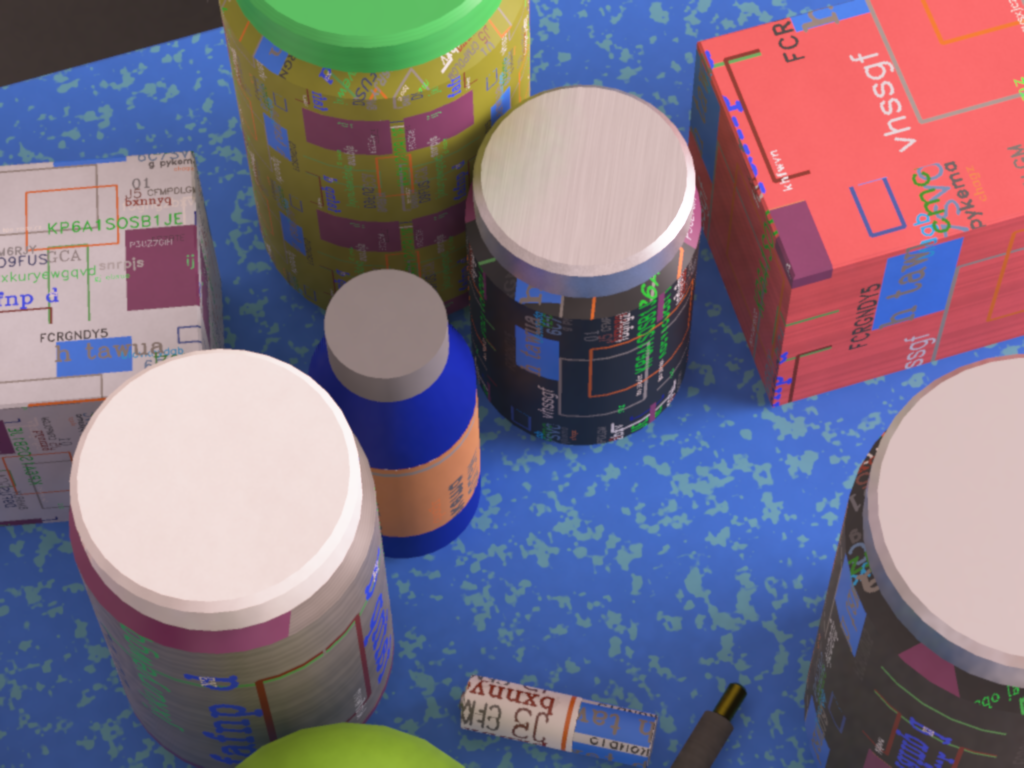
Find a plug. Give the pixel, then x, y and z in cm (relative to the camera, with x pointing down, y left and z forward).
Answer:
[711, 731], at (9.0, -5.2, 74.2)

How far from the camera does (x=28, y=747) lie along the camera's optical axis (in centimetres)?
75.1

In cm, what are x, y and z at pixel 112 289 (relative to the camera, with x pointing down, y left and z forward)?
(-2.4, 10.2, 72.9)

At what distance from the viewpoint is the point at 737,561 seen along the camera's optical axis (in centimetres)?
77.2

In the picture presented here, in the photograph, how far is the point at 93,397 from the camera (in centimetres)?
71.5

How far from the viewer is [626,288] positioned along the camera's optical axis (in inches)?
27.94

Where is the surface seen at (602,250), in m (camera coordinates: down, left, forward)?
(-0.033, -0.022, 0.701)

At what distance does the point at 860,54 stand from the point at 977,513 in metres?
0.173

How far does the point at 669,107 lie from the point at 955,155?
12.0cm

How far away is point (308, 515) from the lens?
0.653m

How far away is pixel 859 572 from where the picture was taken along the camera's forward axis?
2.098ft

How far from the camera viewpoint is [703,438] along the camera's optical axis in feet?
2.588

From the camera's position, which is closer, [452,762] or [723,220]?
[452,762]

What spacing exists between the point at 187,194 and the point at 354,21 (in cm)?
8.6

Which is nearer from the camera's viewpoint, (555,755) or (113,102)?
(555,755)

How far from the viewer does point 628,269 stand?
0.701m

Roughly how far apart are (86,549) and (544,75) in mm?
252

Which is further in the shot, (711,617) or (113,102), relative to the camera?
(113,102)
